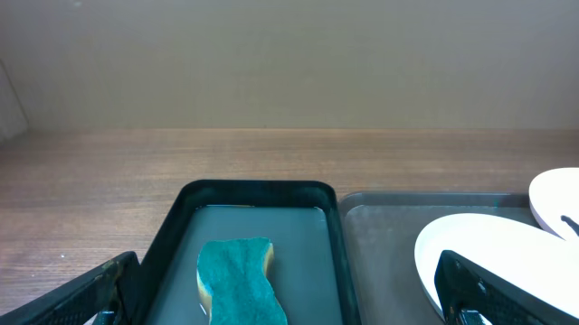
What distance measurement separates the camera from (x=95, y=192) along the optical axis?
16.44 inches

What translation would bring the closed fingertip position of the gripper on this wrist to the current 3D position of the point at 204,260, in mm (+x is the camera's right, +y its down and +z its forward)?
(-78, 56, 174)

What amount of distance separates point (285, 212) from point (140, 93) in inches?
16.36

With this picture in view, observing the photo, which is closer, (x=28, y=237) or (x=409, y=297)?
(x=409, y=297)

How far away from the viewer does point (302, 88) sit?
584 millimetres

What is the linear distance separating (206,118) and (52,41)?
30.7 centimetres

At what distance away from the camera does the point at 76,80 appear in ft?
1.883

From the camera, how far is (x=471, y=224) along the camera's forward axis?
0.335 m

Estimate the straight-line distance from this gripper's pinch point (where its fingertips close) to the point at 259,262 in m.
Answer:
0.187

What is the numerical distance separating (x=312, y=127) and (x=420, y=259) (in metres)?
0.381

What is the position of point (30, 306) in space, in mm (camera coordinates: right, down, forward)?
(-55, 31, 62)

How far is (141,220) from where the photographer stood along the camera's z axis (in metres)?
0.366

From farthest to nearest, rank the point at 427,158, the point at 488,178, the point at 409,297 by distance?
the point at 427,158, the point at 488,178, the point at 409,297

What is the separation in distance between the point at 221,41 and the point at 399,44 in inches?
12.98

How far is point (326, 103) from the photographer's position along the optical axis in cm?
59.9

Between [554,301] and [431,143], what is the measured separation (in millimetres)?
342

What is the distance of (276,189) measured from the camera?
373 millimetres

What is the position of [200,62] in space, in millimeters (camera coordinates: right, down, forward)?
(-171, -192, 558)

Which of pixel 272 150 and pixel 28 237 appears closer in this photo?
pixel 28 237

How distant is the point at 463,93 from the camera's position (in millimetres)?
589

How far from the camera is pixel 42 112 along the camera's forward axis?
60.5cm

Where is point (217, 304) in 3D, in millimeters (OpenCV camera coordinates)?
(-58, 112, 231)

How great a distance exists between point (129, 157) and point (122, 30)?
0.235 m

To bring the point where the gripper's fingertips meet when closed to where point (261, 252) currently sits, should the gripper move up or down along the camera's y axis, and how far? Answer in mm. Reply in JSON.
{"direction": "down", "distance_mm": 52}

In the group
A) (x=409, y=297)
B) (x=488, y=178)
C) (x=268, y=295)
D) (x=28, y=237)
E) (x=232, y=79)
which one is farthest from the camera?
(x=232, y=79)

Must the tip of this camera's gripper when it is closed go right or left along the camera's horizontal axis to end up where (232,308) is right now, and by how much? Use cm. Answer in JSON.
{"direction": "left", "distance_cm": 4.5}

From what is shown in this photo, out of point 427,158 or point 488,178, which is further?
point 427,158
